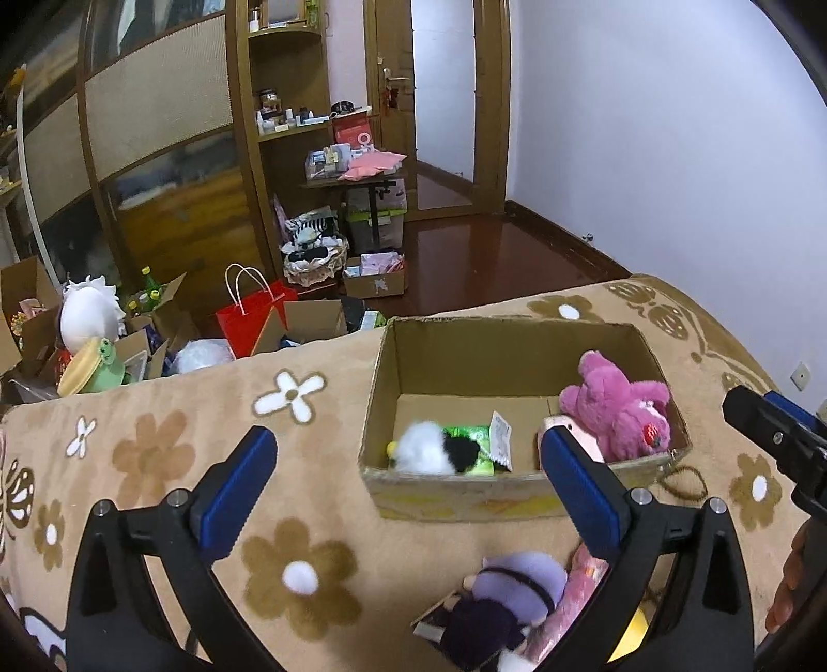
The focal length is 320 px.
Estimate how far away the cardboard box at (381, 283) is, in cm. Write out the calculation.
True span ≈ 25.8 cm
Edge pixels: (342, 274), (406, 289)
Apparent span = √((406 − 342)² + (289 − 274)²) = 66 px
Distance = focal length × true span ÷ apparent span = 320 × 25.8 ÷ 66 = 125.1 cm
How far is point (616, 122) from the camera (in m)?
1.013
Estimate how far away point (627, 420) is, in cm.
19.2
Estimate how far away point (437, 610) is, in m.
0.167
